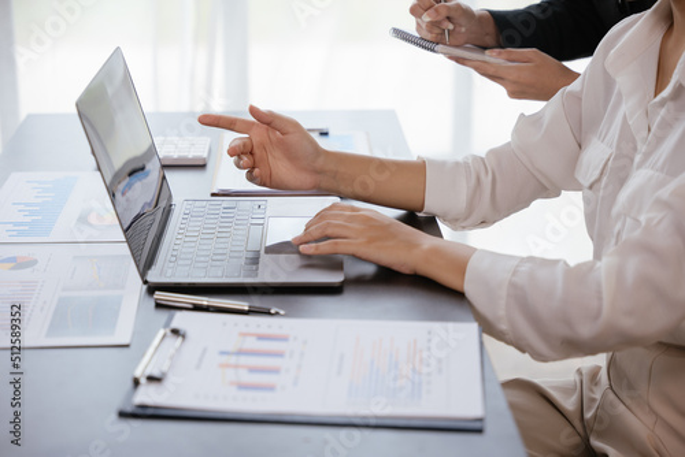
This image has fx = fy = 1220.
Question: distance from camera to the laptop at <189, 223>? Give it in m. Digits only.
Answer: 1.28

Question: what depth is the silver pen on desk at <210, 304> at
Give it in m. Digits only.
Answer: 1.11

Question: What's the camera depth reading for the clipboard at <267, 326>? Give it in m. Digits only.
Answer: 1.08

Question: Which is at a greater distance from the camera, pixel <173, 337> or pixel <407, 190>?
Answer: pixel <407, 190>

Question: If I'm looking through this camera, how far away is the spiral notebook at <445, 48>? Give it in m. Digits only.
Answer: 1.49

